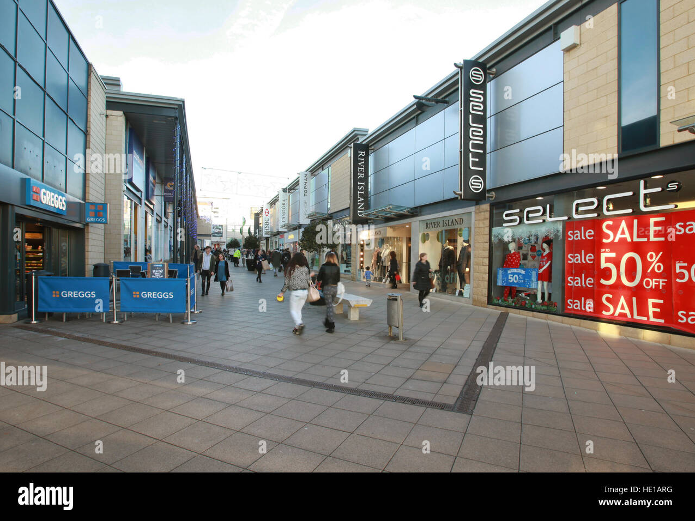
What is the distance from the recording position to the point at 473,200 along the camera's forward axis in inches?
505

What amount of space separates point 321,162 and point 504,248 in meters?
23.7

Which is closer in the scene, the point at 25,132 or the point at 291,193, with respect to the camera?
the point at 25,132

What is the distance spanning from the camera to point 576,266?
31.1ft

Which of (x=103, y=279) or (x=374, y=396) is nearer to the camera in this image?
(x=374, y=396)

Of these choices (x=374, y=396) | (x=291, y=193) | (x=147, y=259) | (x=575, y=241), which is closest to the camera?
(x=374, y=396)

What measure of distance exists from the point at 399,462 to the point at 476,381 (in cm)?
252

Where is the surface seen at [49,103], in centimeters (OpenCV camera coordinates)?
(-803, -423, 1026)

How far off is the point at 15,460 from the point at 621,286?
1026 centimetres

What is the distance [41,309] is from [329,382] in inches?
300

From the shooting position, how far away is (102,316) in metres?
9.46

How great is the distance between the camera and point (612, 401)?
4.60 meters

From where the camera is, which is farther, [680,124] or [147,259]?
[147,259]

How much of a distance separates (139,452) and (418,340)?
562cm

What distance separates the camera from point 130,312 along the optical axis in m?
9.83

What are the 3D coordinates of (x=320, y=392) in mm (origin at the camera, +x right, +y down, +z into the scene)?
(-338, 1624, 4724)

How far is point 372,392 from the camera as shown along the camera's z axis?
478cm

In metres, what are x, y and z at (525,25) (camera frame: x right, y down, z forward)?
(5.05, -6.65, 10.89)

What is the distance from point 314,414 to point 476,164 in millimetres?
10492

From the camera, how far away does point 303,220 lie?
39252 mm

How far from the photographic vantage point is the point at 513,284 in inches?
458

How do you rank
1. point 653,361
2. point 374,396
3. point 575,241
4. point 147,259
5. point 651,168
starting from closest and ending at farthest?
1. point 374,396
2. point 653,361
3. point 651,168
4. point 575,241
5. point 147,259

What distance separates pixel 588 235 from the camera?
916 cm
